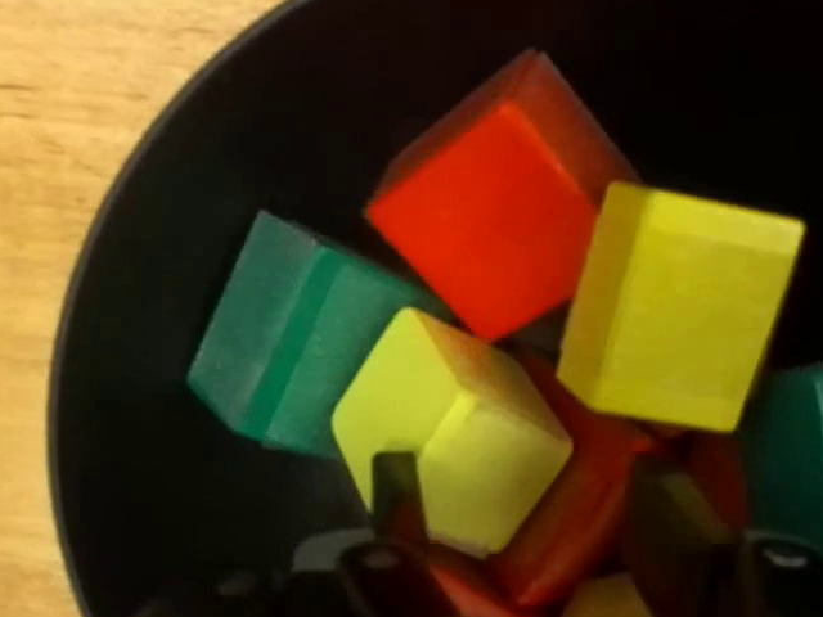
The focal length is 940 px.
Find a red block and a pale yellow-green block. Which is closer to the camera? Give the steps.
Red block: at (485, 207), depth: about 16.6 cm
Pale yellow-green block: at (691, 259), depth: about 14.4 cm
Comparison: 14.4 < 16.6
Answer: pale yellow-green block
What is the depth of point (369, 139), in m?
0.179
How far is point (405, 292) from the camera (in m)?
0.182
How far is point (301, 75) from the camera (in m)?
0.160
